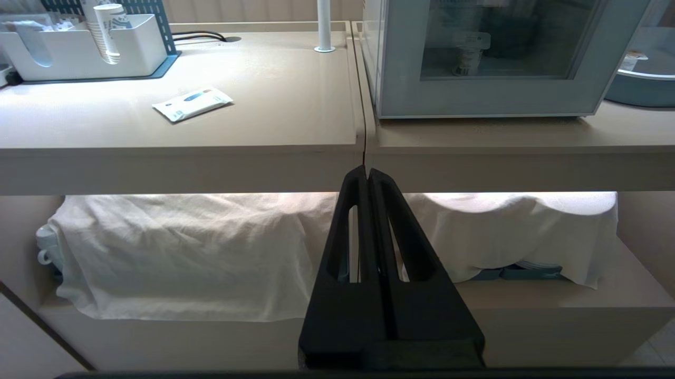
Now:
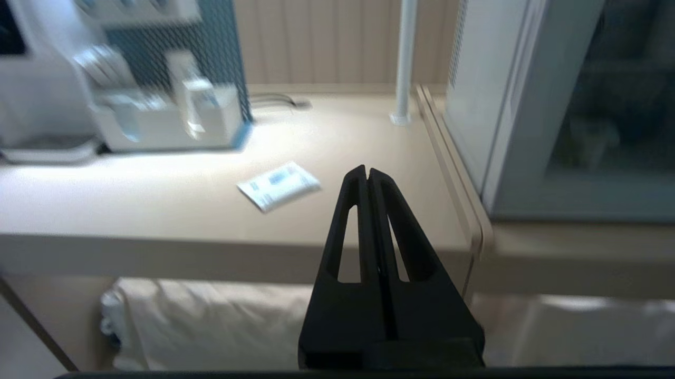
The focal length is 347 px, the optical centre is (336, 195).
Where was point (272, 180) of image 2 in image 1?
[186, 99]
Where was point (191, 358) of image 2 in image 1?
[133, 283]
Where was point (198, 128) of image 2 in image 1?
[112, 52]
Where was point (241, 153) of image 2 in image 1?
[160, 79]
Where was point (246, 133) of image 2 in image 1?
[167, 62]
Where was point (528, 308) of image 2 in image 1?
[436, 216]
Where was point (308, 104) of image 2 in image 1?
[237, 39]
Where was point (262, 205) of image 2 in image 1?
[173, 118]
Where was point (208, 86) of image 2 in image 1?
[118, 8]
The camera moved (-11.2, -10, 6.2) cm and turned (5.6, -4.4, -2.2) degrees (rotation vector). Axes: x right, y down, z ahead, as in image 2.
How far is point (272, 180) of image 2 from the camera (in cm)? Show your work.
Match in image 1: (186, 99)
Lens distortion: small
Corrected for the turn = (186, 99) rotated by (-5.6, 4.4, 2.2) degrees = (222, 132)
Parallax in x = 222 - 272 = -50 px
Pixels from centre = 222 - 336 = -114 px
Depth = (focal length * move right - pixels from centre * move ahead) / parallax = (347 * (-11.2) - (-114) * 6.2) / (-50) = (-3886.4 - (-706.8)) / (-50) = -3179.6 / (-50) = 63.6 cm
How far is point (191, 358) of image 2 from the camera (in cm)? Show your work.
Match in image 1: (133, 283)
Lens distortion: small
Corrected for the turn = (133, 283) rotated by (-5.6, 4.4, 2.2) degrees = (158, 308)
Parallax in y = 308 - 358 = -50 px
Pixels from centre = 308 - 195 = 113 px
Depth = (focal length * move down - pixels from centre * move ahead) / parallax = (347 * (-10) - 113 * 6.2) / (-50) = (-3470 - 700.6) / (-50) = -4170.6 / (-50) = 83.4 cm
